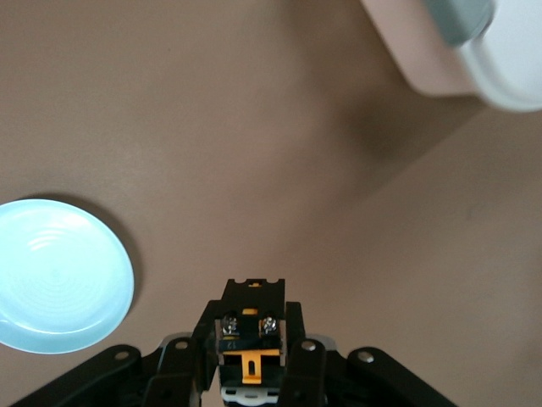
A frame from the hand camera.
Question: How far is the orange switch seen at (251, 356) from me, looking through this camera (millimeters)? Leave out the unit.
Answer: 131

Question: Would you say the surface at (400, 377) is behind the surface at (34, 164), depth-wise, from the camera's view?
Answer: no

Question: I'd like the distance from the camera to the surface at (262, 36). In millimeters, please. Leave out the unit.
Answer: 354

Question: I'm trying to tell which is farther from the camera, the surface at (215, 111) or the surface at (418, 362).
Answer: surface at (418, 362)

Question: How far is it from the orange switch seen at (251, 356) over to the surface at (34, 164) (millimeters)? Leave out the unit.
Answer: 348

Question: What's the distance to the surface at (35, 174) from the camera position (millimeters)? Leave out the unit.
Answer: 352

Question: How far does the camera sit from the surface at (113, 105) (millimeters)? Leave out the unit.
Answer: 348

